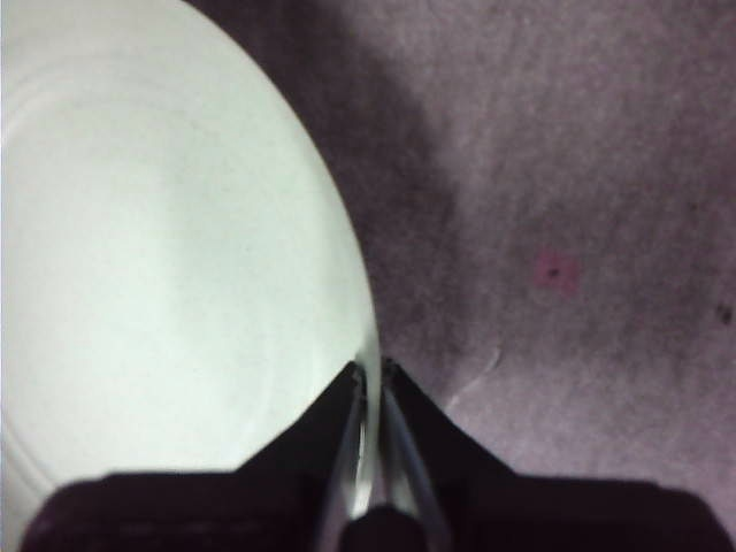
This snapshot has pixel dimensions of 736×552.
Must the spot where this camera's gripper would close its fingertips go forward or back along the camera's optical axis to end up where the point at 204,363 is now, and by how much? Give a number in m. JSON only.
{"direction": "forward", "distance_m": 0.030}

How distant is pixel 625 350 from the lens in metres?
0.13

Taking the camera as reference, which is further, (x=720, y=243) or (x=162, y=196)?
(x=162, y=196)

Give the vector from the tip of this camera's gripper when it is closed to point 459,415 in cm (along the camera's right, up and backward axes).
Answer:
(2.3, -1.4, -1.1)

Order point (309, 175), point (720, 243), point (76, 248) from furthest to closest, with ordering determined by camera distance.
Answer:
1. point (76, 248)
2. point (309, 175)
3. point (720, 243)

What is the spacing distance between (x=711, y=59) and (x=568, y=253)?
0.169ft

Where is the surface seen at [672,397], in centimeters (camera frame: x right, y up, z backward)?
(7.2, -3.0, -12.7)

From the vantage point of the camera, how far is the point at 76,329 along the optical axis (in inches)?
6.97

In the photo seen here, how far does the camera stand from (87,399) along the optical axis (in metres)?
0.18

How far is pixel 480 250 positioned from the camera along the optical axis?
5.34 inches

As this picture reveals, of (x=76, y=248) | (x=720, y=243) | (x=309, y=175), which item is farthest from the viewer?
(x=76, y=248)

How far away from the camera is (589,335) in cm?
13.1

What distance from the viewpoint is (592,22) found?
120 millimetres

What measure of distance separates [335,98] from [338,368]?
75mm

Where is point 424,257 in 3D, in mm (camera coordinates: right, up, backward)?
(13, 5, -141)

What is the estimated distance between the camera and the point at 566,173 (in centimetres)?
12.6

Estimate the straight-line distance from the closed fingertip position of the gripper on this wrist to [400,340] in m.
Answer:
0.02

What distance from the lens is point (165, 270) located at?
162 millimetres

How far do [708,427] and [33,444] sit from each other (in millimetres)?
217

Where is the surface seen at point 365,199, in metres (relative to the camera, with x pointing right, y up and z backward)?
(-0.003, 0.021, -0.143)

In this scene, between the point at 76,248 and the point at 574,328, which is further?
the point at 76,248

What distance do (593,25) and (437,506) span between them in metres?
0.11

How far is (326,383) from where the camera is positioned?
14.7 cm

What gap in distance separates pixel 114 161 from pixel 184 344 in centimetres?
6.0

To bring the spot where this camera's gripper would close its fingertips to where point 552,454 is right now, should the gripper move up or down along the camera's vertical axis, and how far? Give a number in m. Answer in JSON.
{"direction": "down", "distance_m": 0.022}

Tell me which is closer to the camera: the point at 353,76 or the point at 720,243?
the point at 720,243

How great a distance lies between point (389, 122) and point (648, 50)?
0.06m
